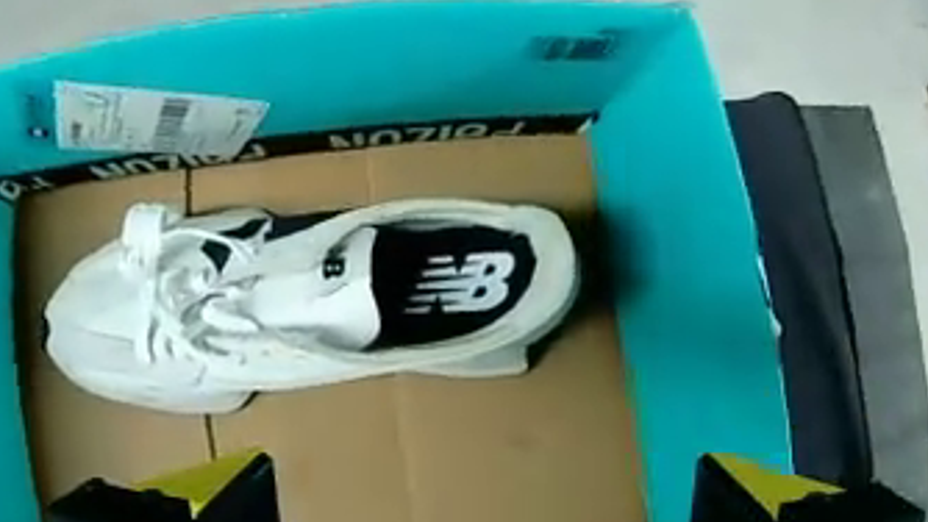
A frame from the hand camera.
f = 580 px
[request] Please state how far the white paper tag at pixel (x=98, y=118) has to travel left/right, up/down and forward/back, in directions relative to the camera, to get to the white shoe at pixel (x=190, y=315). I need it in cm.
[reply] right 5.9, down 9.3, back 0.1
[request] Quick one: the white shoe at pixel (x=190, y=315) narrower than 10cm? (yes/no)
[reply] yes
